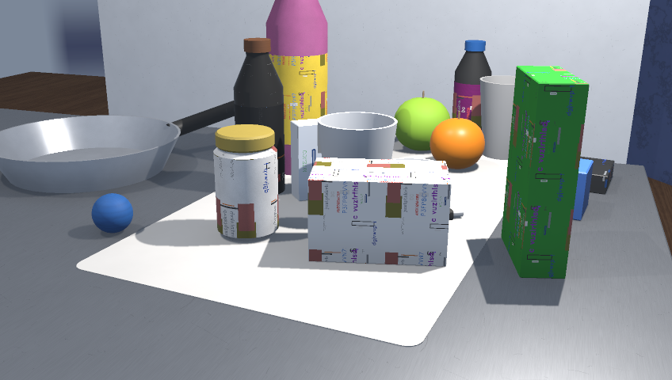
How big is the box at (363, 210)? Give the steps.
True size ≈ 12.5 cm
Opposite edges: (307, 208), (449, 214)
Apparent size = √((449 - 307)² + (214 - 208)²) = 142 px
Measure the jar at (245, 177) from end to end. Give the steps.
True size ≈ 11.3 cm
Opposite edges: (244, 124), (248, 240)
Apparent size = √((248 - 244)² + (240 - 124)²) = 116 px
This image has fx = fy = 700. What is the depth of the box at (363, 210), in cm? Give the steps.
Distance from the camera = focal length × true size / apparent size = 700 × 12.5 / 142 = 61.6 cm
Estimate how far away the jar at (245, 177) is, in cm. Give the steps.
Distance from the camera = focal length × true size / apparent size = 700 × 11.3 / 116 = 68.2 cm
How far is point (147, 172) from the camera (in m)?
0.858
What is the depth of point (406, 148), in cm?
101.2
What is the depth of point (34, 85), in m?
5.892
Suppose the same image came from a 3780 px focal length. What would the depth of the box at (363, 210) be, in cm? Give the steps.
Distance from the camera = focal length × true size / apparent size = 3780 × 12.5 / 142 = 332.7 cm
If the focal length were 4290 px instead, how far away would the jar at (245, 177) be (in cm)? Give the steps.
Distance from the camera = focal length × true size / apparent size = 4290 × 11.3 / 116 = 417.9 cm
